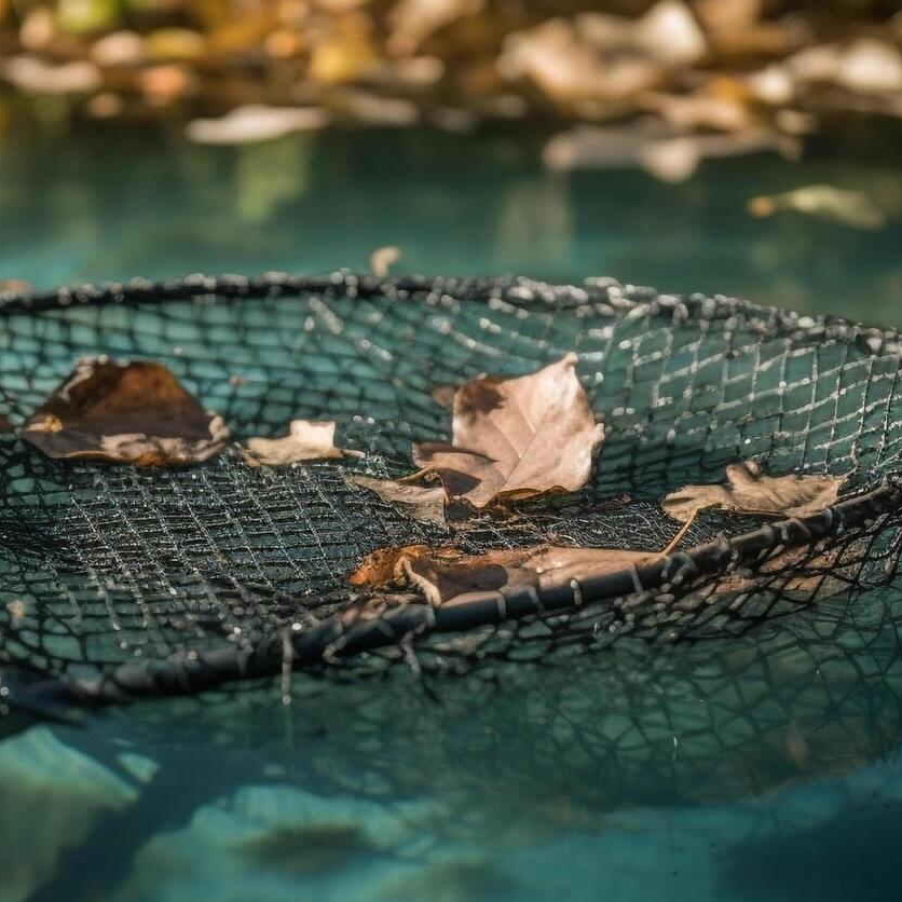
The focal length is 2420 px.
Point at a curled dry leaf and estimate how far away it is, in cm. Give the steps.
Pixel: (490, 568)
Edges: (350, 578), (660, 556)
Apparent span = sqrt((660 - 350)**2 + (578 - 556)**2) = 311 px
Physical span ~ 10.0 cm
Distance = focal length * physical span / apparent span = 2420 * 10.0 / 311 = 77.8 cm
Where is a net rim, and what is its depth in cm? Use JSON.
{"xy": [404, 615], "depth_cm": 69.7}
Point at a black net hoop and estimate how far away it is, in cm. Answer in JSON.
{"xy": [298, 524], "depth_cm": 84.2}
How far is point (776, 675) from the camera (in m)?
0.78
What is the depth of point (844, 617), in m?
0.81
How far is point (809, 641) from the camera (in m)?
0.80
